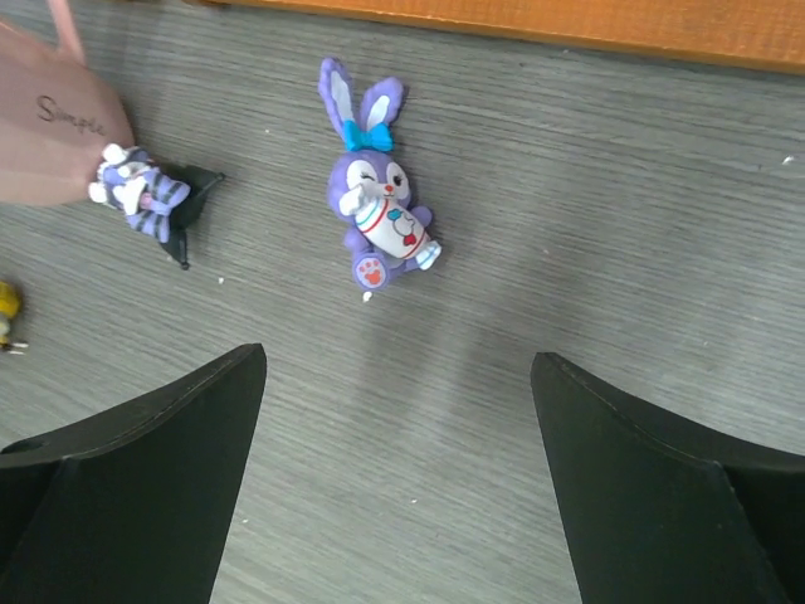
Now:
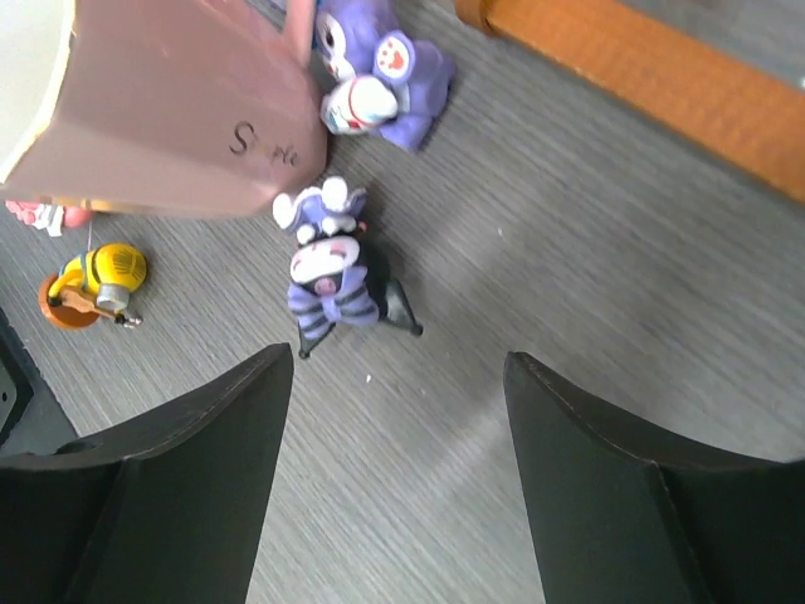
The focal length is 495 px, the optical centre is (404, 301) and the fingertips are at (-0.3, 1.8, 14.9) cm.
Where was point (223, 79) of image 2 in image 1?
[14, 65]
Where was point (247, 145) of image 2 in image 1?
[53, 114]
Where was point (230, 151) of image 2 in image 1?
[40, 118]
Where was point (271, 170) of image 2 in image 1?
[82, 137]
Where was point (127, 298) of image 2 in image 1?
[7, 325]
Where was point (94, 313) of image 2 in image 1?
out of view
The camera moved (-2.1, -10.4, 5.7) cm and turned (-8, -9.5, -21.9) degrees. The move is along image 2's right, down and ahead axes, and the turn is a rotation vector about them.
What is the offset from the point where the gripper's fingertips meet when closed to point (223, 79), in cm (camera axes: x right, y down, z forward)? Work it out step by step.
In image 1: (14, 65)
Lens distortion: small
Corrected for the turn = (14, 65) rotated by (8, 9.5, 21.9) degrees = (225, -115)
Shift in y = -115 - 79 = -194 px
Pixels from centre = -115 - 301 = -416 px
Depth = (focal length * move down - pixels from centre * move ahead) / shift = (495 * (-10.4) - (-416) * 5.7) / (-194) = (-5148 - (-2371.2)) / (-194) = -2776.8 / (-194) = 14.3 cm
Right of the camera = (x - centre x) * depth / focal length = (223 - 404) * 14.3 / 495 = -5.2 cm
Down from the camera = (y - centre y) * depth / focal length = (79 - 301) * 14.3 / 495 = -6.4 cm
Offset = (right, down, depth) - fingertips = (-5.2, -6.4, 14.3) - (-0.3, 1.8, 14.9) = (-4.9, -8.2, -0.6) cm
Between the fingers? no
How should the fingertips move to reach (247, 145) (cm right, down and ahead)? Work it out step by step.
In image 1: (53, 114)
Lens distortion: small
Corrected for the turn = (53, 114) rotated by (8, 9.5, 21.9) degrees = (244, -53)
Shift in y = -53 - 145 = -198 px
Pixels from centre = -53 - 301 = -354 px
Depth = (focal length * move down - pixels from centre * move ahead) / shift = (495 * (-10.4) - (-354) * 5.7) / (-198) = (-5148 - (-2017.8)) / (-198) = -3130.2 / (-198) = 15.8 cm
Right of the camera = (x - centre x) * depth / focal length = (247 - 404) * 15.8 / 495 = -5.0 cm
Down from the camera = (y - centre y) * depth / focal length = (145 - 301) * 15.8 / 495 = -5.0 cm
Offset = (right, down, depth) - fingertips = (-5.0, -5.0, 15.8) - (-0.3, 1.8, 14.9) = (-4.7, -6.8, 0.9) cm
Between the fingers? no
